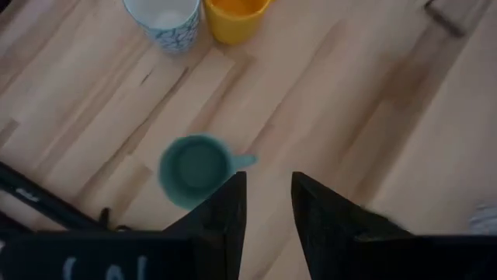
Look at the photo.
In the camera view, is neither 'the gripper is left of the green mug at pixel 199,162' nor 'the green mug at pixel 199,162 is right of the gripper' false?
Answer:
no
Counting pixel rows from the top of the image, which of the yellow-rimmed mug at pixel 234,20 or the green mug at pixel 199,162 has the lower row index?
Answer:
the yellow-rimmed mug
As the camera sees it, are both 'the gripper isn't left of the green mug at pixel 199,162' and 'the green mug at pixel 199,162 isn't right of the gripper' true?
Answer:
yes
